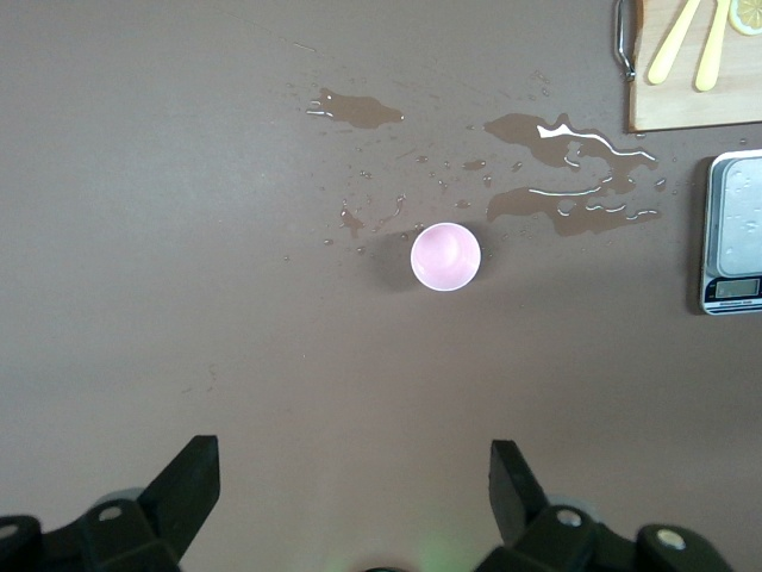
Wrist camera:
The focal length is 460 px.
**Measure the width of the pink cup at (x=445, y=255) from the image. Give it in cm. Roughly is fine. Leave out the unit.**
9

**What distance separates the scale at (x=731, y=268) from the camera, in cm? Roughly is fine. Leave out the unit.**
57

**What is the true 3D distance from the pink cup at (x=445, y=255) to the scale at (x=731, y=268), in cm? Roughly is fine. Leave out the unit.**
35

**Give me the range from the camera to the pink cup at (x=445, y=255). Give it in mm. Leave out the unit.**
587

